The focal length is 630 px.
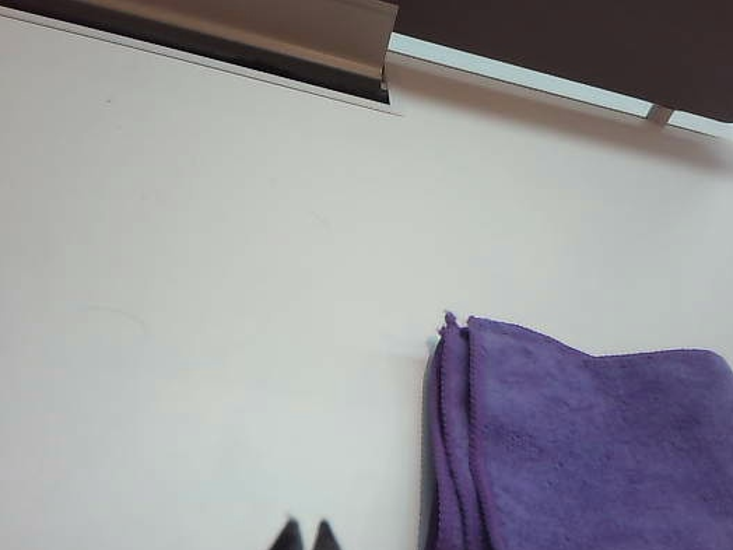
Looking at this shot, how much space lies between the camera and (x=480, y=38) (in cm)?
62.9

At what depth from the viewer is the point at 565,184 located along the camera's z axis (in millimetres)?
505

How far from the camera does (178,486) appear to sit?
21.8 cm

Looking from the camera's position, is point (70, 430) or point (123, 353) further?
point (123, 353)

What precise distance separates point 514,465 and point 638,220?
30.9 centimetres

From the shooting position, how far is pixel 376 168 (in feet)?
1.450

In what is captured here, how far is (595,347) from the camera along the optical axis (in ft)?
1.133

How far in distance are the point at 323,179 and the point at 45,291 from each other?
18.9cm

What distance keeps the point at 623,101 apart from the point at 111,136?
557 mm

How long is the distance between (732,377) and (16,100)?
0.419 meters

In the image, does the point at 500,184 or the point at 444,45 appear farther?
the point at 444,45

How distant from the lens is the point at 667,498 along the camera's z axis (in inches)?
9.39

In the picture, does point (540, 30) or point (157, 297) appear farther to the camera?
point (540, 30)

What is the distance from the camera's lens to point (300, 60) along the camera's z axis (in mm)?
558

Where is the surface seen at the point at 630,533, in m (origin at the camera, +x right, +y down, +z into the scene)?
(0.091, 0.089, 0.218)

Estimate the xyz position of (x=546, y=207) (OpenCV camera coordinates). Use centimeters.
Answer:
(13.1, -4.9, 46.4)

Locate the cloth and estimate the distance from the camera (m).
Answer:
(609, 487), 0.243 m

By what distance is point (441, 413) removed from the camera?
26.3 centimetres
